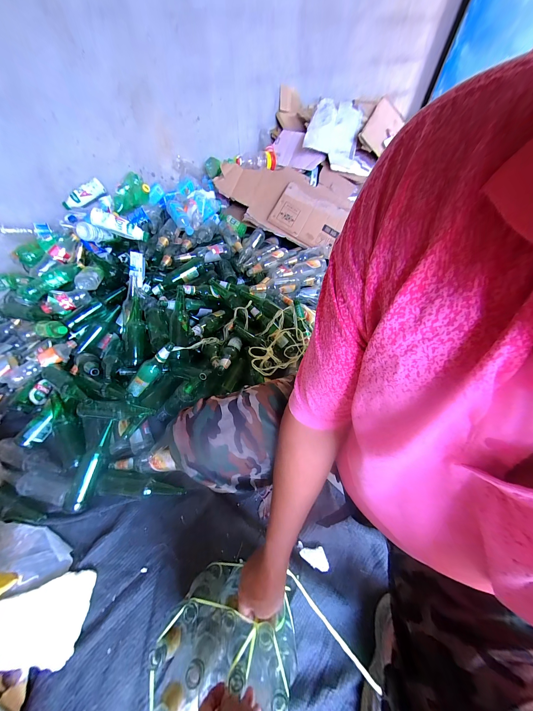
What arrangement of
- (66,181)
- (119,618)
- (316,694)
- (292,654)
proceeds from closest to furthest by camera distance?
(292,654) < (316,694) < (119,618) < (66,181)

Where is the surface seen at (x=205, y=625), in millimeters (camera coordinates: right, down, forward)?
(-125, 553, 460)

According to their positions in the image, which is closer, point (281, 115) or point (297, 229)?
point (297, 229)

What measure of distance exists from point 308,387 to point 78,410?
0.81 m

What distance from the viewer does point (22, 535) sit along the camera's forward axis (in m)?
0.65

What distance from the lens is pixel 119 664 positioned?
52.5 centimetres

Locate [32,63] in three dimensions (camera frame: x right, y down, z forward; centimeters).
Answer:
(-76.2, -95.1, 73.1)

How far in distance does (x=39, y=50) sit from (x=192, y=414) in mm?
1273

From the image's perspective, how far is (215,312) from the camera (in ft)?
2.99

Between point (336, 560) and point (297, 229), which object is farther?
point (297, 229)

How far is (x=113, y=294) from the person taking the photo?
0.93 metres

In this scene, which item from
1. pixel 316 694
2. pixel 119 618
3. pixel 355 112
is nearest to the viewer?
pixel 316 694

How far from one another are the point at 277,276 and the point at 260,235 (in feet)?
0.88

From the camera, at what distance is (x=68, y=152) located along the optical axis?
95.7 centimetres

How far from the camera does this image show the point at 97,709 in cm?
49.2

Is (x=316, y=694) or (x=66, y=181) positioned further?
(x=66, y=181)

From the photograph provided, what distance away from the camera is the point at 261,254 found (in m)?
1.10

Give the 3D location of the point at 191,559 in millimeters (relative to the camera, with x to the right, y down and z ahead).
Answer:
(-213, 582, 641)

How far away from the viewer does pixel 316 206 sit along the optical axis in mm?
1222

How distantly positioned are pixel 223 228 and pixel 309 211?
0.48m

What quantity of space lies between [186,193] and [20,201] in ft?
2.28

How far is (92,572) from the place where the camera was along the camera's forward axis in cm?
60.5

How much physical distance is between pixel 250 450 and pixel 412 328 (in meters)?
0.29
